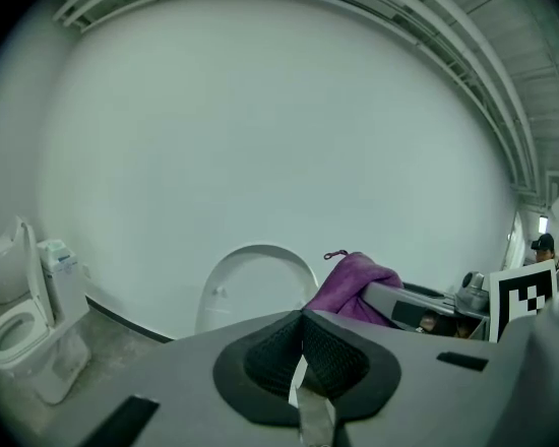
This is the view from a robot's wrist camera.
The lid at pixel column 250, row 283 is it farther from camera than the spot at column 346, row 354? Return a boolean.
True
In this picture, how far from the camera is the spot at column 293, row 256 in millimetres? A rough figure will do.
443mm
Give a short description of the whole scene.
A wide-angle view shows a room with a large plain white wall, a concrete floor and exposed beams overhead. A white toilet stands at the left, and another raised white lid shows near the middle behind the gripper. To the right are a purple cloth, some grey equipment and a black-and-white marker board, with part of a person in a dark cap at the far edge.
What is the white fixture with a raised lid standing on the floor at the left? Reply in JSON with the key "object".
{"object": "toilet"}
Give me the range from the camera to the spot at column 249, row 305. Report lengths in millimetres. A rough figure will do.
452mm
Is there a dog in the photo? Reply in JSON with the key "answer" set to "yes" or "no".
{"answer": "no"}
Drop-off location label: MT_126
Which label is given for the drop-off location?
The drop-off location label is MT_126.
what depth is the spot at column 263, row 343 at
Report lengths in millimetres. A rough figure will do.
62mm
